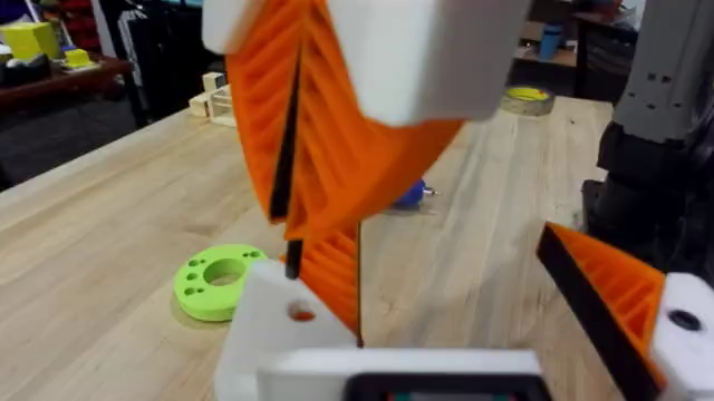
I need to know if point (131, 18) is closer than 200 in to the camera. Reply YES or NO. YES
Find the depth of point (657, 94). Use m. I'd estimate 0.34 m.
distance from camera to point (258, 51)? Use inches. Its depth is about 5 in.
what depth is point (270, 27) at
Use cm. Looks like 13 cm.
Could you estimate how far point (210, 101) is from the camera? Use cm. Its depth is about 72 cm.
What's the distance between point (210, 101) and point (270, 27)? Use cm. It's about 65 cm.
